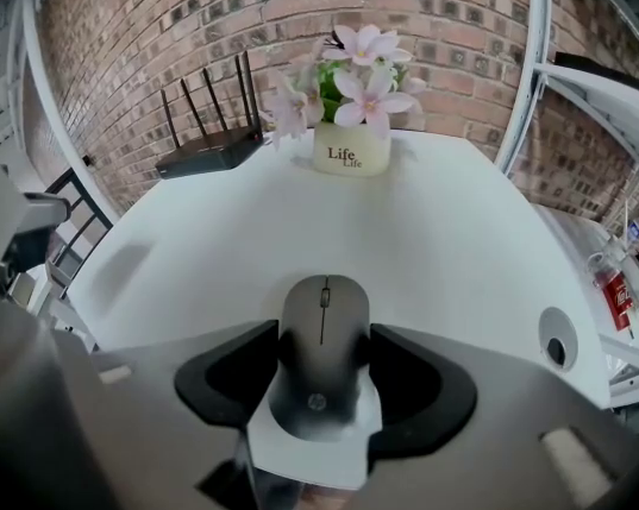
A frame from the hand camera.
the surface at (468, 284) camera depth (centimetres):
13.4
the mouse at (321, 331) depth (centimetres):
10.2
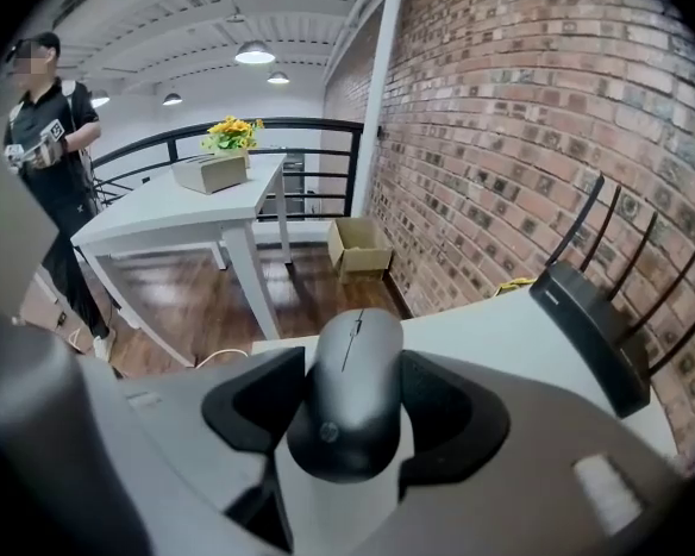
the mouse at (346, 410) camera depth (centimetres):
7.8
the table at (493, 320) depth (centimetres):
16.2
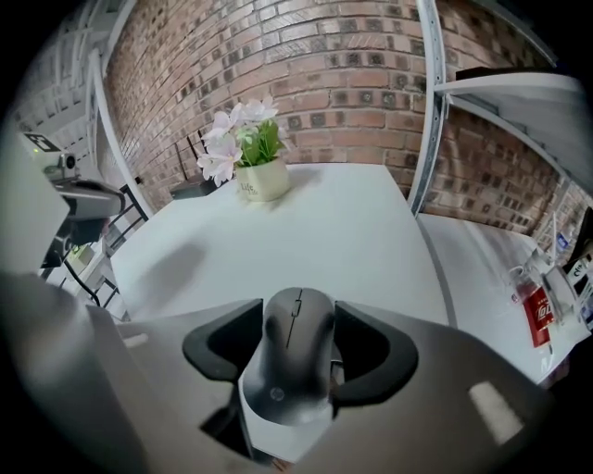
the surface at (420, 310) camera depth (centimetres):
10.0
the dark mouse at (299, 357) depth (centimetres):
8.4
